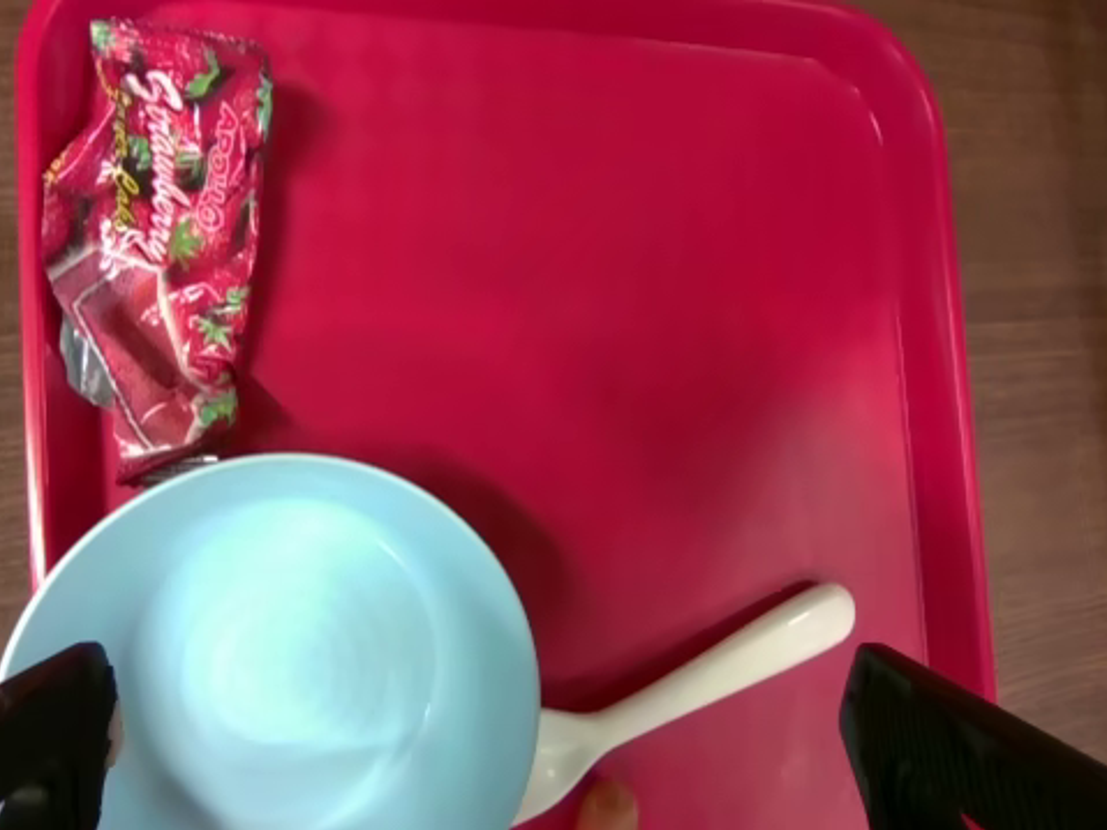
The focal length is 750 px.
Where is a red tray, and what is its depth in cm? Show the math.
Position in the image: (611, 320)
Edges: (26, 416), (969, 416)
Size in pixels = 969 - 26 = 943 px
Actual size ≈ 29.9 cm
Distance = focal length × actual size / size in pixels = 750 × 29.9 / 943 = 23.8 cm
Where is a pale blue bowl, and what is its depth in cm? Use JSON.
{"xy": [292, 597], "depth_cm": 21.1}
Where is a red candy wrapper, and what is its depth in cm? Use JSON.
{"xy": [149, 241], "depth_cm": 19.9}
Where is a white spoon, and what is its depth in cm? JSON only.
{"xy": [805, 625], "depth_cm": 24.8}
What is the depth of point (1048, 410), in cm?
30.2
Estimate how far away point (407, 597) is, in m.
0.219
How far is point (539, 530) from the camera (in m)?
0.236
